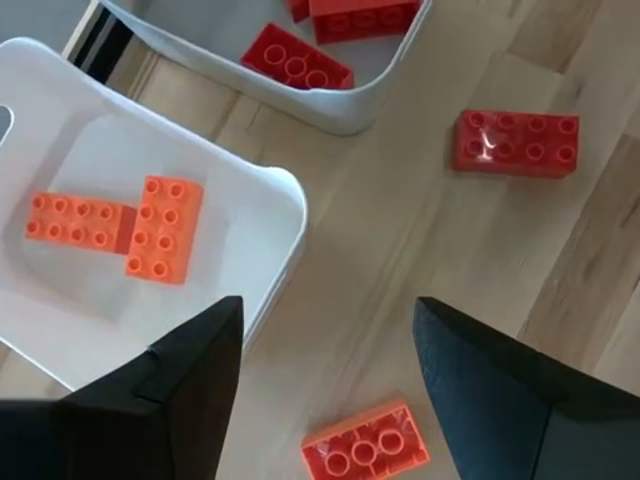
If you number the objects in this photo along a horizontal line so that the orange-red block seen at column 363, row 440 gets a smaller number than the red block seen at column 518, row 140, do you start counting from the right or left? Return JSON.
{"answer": "left"}
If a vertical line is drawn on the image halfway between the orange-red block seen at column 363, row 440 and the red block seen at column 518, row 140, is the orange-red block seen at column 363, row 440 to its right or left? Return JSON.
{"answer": "left"}
